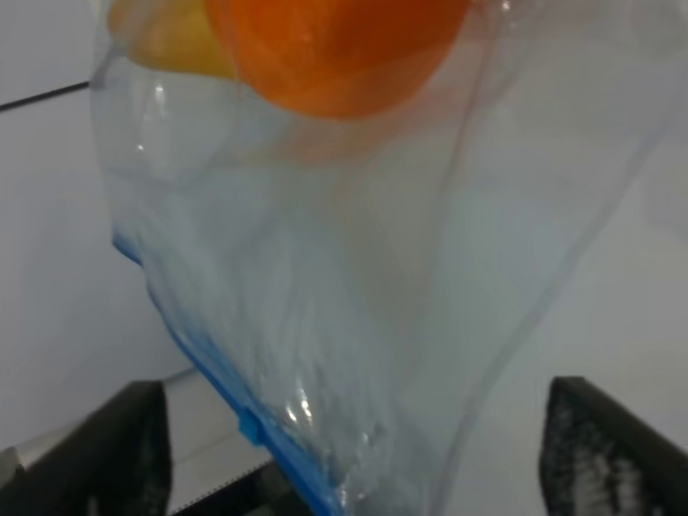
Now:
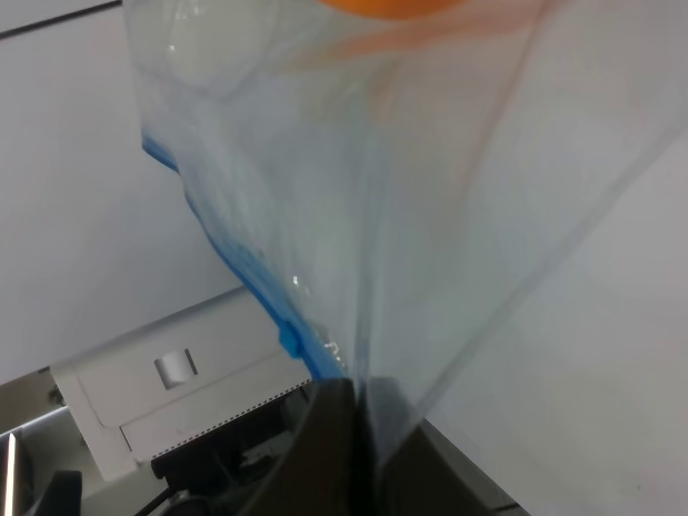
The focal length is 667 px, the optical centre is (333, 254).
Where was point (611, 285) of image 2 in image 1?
[556, 366]
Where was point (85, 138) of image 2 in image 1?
[52, 215]
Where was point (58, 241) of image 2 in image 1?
[23, 319]
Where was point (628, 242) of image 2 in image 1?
[568, 327]
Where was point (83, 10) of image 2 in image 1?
[54, 93]
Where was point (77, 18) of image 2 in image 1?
[47, 100]
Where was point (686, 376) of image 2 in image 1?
hidden
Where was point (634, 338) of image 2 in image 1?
hidden
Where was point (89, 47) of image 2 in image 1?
[59, 128]
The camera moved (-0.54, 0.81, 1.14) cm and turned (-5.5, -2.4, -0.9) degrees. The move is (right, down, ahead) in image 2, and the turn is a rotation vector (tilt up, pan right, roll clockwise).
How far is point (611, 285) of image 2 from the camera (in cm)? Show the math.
Same point in image 1: (556, 366)
Lens distortion: small
Without the rotation = (556, 366) rotated by (5.5, 2.4, 0.9) degrees = (583, 306)
Shift in x = 583 - 611 = -28 px
Pixels from centre = 583 - 333 = 250 px
Depth = (focal length * move right - pixels from centre * move ahead) / shift = (667 * (-0.54) - 250 * 1.14) / (-28) = (-360.18 - 285) / (-28) = -645.18 / (-28) = 23.0 cm
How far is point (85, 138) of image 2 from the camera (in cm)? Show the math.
Same point in image 1: (52, 215)
Lens distortion: small
Without the rotation = (52, 215) rotated by (5.5, 2.4, 0.9) degrees = (83, 147)
Shift in y = 147 - 138 = 9 px, too small to triangulate
Estimated depth: about 74.0 cm
